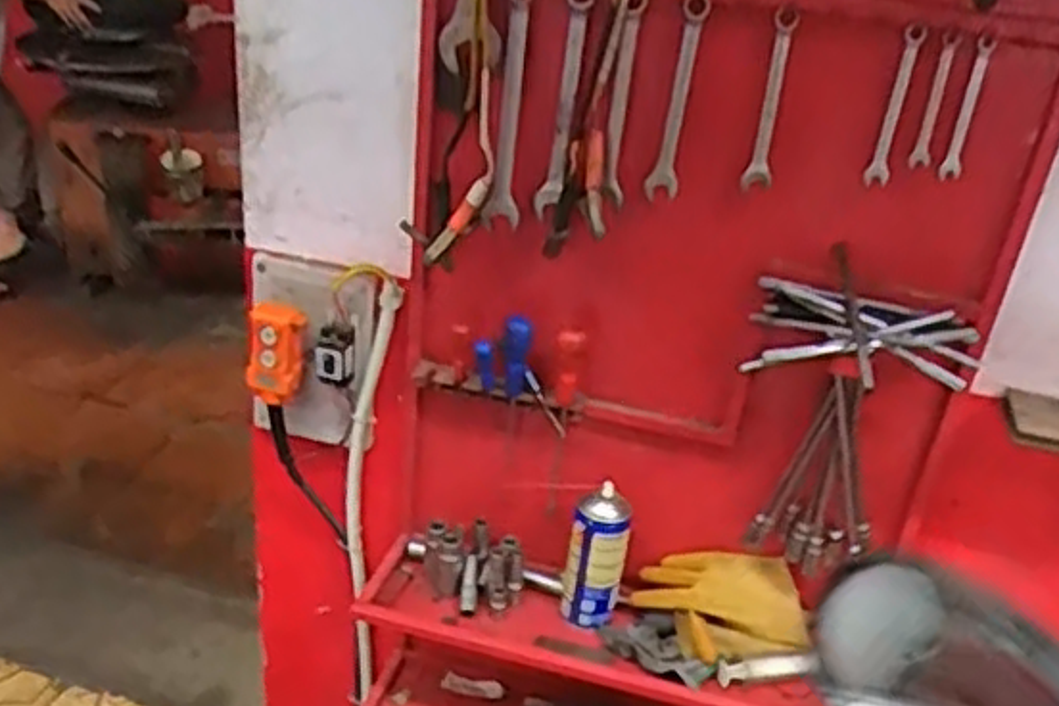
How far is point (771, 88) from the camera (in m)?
0.97
